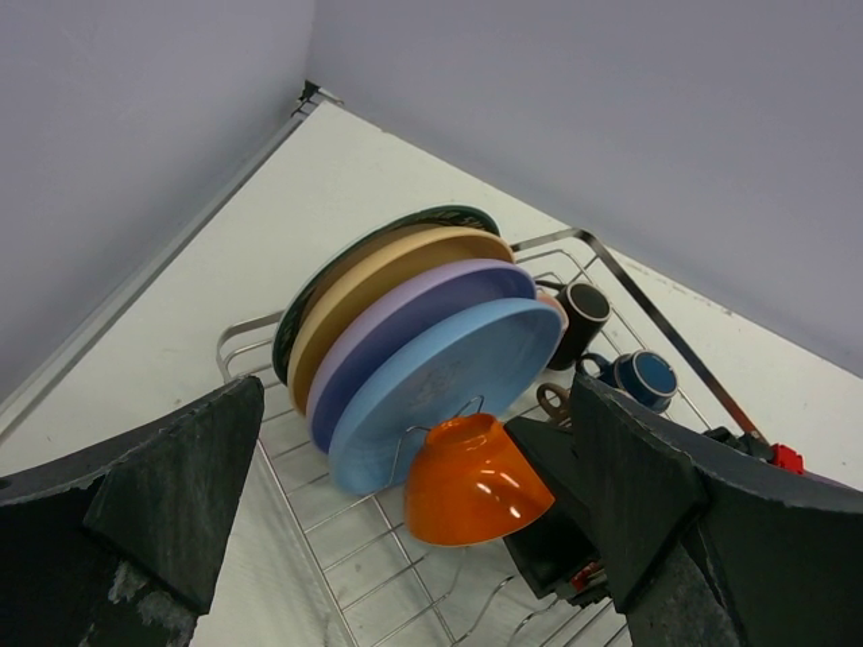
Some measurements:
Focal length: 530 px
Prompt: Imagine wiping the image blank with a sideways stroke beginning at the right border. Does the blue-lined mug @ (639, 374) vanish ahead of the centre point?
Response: Yes

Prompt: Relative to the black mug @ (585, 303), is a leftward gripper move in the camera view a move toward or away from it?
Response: Away from

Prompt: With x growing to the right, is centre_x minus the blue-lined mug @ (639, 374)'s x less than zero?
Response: Yes

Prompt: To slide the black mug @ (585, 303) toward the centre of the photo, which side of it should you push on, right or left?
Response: Right

